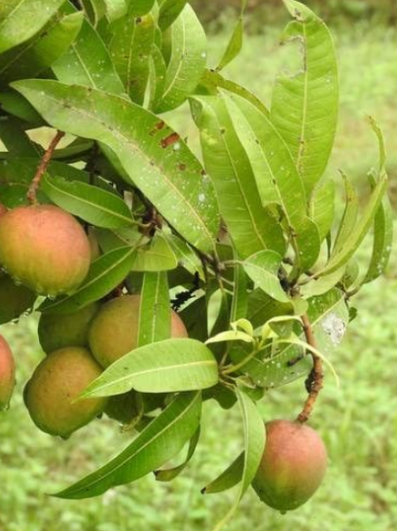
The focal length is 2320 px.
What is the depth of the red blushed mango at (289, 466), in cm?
181.2
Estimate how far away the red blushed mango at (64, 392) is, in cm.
178.1
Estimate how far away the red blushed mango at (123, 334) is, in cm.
178.1
